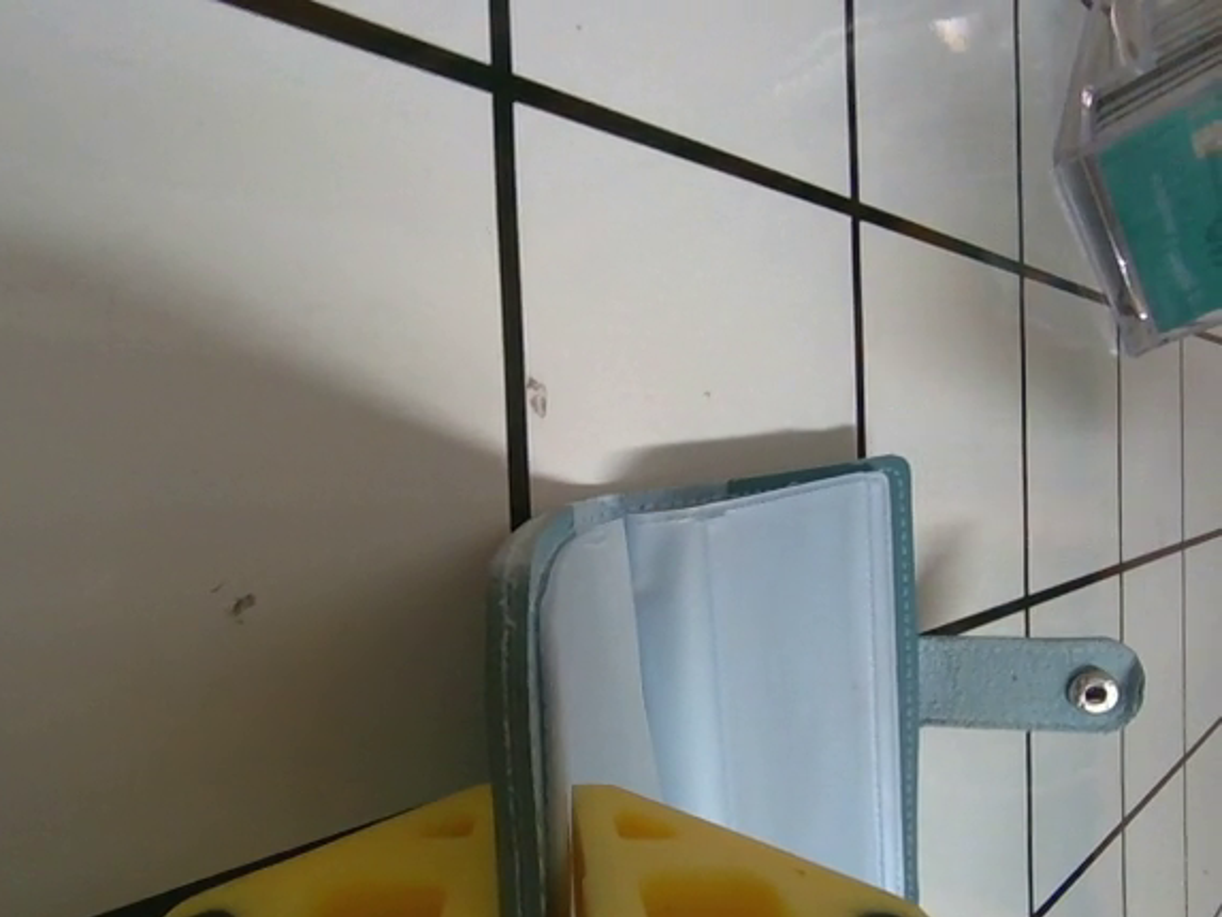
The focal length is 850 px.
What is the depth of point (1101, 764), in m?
0.307
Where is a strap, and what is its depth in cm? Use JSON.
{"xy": [977, 681], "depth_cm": 17.2}
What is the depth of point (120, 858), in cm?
8.6
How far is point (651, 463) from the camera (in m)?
0.140
